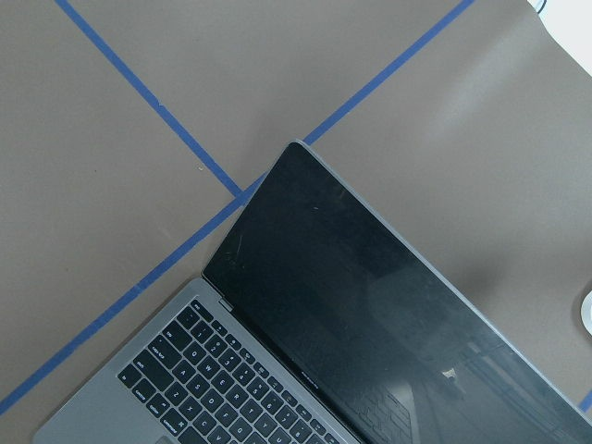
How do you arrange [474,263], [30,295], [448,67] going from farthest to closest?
[448,67] → [474,263] → [30,295]

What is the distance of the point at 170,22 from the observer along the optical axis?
47.2 cm

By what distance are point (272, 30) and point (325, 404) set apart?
401mm

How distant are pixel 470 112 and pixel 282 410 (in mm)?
375

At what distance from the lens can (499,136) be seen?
48.0 cm

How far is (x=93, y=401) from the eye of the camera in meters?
0.40

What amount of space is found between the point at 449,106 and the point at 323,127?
0.14m

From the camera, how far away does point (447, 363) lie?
0.999 ft

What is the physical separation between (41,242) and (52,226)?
0.02 m

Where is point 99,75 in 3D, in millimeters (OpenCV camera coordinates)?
(-209, -158, 457)

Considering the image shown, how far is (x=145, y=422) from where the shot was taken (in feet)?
1.32

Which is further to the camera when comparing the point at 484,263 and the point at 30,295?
the point at 484,263

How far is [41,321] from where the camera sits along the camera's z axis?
415 millimetres

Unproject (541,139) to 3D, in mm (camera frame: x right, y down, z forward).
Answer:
(277, -95, 483)

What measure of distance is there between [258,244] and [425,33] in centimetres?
32.7

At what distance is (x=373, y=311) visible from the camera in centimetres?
32.0

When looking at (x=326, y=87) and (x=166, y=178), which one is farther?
(x=326, y=87)

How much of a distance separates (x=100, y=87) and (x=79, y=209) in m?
0.13

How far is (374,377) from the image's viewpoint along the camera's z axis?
0.37 metres

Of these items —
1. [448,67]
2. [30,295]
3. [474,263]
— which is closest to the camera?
[30,295]

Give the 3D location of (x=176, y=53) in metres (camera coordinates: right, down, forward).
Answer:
(-0.130, -0.186, 0.467)

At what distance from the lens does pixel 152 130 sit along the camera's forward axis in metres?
0.45

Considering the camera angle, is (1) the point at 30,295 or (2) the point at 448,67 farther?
(2) the point at 448,67
